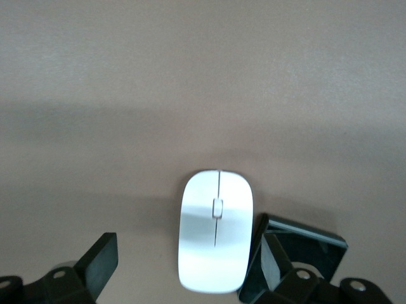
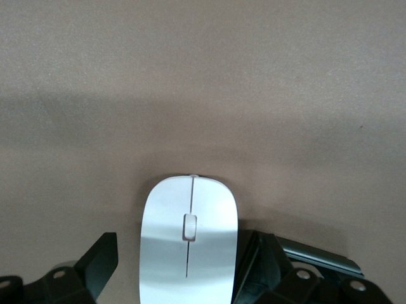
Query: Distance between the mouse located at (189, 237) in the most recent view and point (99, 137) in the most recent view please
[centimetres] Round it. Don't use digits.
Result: eight centimetres
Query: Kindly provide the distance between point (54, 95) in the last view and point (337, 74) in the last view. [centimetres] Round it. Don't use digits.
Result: seventeen centimetres
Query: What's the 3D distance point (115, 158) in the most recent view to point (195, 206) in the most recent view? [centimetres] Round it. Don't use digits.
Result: six centimetres
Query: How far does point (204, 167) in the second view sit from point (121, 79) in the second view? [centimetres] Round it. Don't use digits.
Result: seven centimetres
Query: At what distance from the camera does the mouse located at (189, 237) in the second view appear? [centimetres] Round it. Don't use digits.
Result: fourteen centimetres
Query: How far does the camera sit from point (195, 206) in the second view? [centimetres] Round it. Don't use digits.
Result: fourteen centimetres
